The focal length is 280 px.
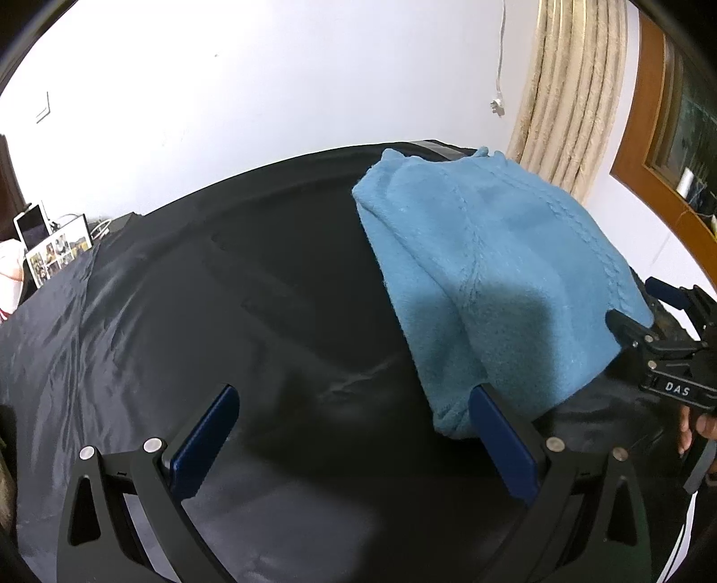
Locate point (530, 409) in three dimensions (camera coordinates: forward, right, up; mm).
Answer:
(109, 89, -53)

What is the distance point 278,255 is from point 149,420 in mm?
156

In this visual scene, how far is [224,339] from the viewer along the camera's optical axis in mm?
163

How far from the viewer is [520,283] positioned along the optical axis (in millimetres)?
125

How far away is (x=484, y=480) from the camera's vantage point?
0.368ft

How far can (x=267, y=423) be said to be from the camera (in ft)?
0.434

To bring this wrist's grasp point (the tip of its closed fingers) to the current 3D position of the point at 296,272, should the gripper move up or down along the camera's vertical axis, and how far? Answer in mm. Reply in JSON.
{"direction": "up", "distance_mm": 58}

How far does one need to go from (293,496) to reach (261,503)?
0.017m

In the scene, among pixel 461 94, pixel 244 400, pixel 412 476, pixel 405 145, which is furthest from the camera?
pixel 461 94

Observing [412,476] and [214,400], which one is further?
[412,476]

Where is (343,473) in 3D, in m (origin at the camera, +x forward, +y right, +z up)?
(0.118, -0.005, -0.084)

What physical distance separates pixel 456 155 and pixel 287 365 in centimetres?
42.1

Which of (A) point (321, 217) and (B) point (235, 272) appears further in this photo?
(A) point (321, 217)

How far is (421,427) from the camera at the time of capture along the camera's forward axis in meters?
0.134

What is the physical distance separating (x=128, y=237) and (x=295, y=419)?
28.5cm

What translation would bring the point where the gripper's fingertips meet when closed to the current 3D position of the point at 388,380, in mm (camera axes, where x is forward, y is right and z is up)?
(20, 20, -9)

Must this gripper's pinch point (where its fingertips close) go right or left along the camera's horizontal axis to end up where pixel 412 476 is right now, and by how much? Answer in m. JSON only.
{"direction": "right", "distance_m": 0.030}

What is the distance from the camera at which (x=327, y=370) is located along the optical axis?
15.4 centimetres

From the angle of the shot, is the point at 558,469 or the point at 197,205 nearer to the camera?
the point at 558,469

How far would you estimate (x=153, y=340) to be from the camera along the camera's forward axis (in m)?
0.158

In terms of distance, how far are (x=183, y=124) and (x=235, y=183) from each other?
0.527 m

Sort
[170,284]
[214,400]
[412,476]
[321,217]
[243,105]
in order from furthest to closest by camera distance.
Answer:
[243,105], [321,217], [170,284], [412,476], [214,400]

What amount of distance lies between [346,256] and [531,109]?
3.453ft

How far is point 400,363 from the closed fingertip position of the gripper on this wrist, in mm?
39

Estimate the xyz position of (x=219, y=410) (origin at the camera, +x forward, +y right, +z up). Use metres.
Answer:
(0.090, -0.051, -0.040)

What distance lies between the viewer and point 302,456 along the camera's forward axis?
0.402ft

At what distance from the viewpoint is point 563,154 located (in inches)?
24.57
